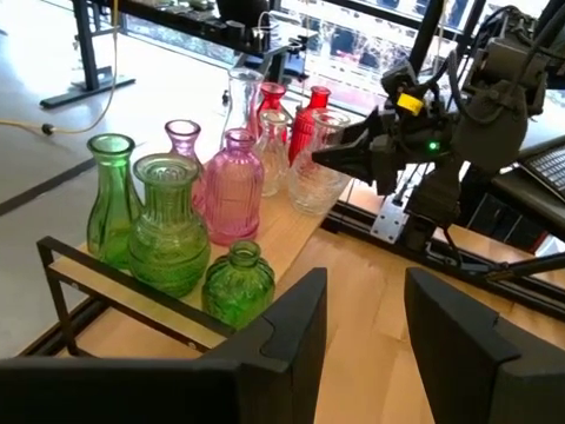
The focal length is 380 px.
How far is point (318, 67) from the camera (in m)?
3.471
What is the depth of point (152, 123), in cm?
264.7
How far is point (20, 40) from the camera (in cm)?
316.3
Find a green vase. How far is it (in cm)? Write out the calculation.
Position in the image: (238, 287)
Opposite edges: (211, 314), (264, 260)
Size in pixels = √((264 − 211)² + (314 − 260)²) = 76 px
Actual size ≈ 6.4 cm
Distance = focal length × actual size ÷ size in pixels = 380 × 6.4 ÷ 76 = 32.0 cm
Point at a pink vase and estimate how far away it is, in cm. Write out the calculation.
Position in the image: (233, 169)
Opposite edges: (204, 185), (261, 187)
Size in pixels = √((261 − 204)² + (187 − 185)²) = 57 px
Actual size ≈ 6.0 cm
Distance = focal length × actual size ÷ size in pixels = 380 × 6.0 ÷ 57 = 40.0 cm
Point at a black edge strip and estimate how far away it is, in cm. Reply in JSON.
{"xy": [58, 180], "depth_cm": 195.3}
